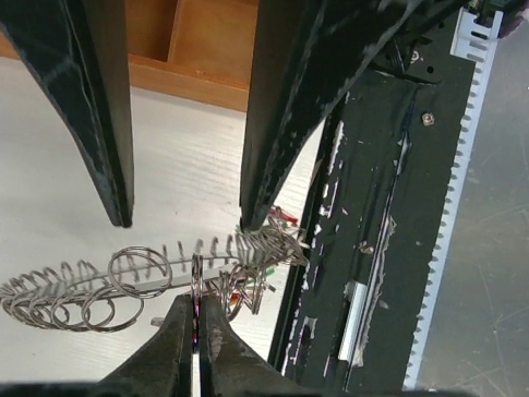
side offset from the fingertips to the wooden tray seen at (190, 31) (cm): left: 0.6
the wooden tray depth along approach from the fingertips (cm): 27.0
